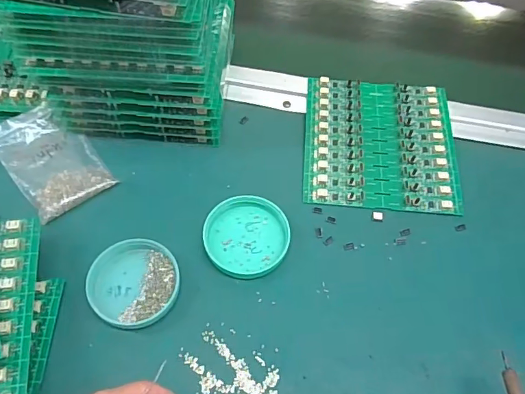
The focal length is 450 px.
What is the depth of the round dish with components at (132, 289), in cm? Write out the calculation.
Endpoints: (85, 283), (180, 283)
Physical size ≈ 7.0 cm
Size in pixels = 180 − 85 = 95 px
Distance = focal length × physical size ÷ size in pixels = 450 × 7.0 ÷ 95 = 33.2 cm
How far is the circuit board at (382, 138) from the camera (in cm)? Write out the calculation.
Endpoints: (304, 146), (453, 146)
Physical size ≈ 13.7 cm
Size in pixels = 453 − 304 = 149 px
Distance = focal length × physical size ÷ size in pixels = 450 × 13.7 ÷ 149 = 41.4 cm
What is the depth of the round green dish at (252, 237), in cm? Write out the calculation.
Endpoints: (201, 236), (291, 236)
Physical size ≈ 7.1 cm
Size in pixels = 291 − 201 = 90 px
Distance = focal length × physical size ÷ size in pixels = 450 × 7.1 ÷ 90 = 35.5 cm
